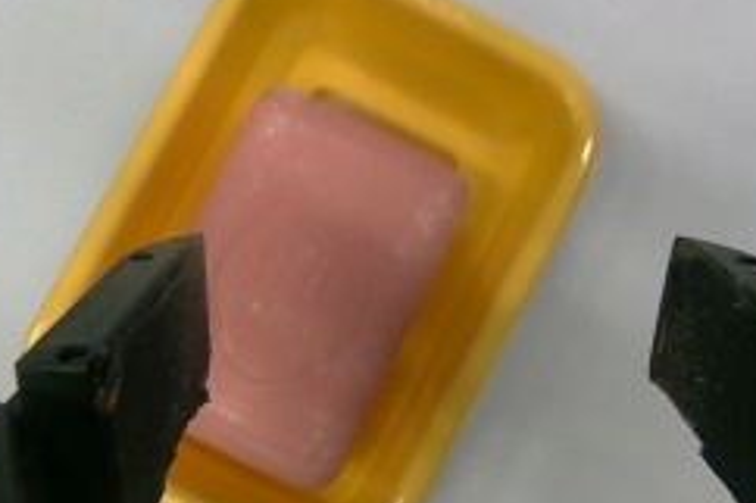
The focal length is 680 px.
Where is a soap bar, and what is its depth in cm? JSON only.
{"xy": [335, 204], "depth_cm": 14.3}
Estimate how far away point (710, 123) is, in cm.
19.1
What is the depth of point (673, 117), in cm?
19.0
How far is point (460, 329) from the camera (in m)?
0.16
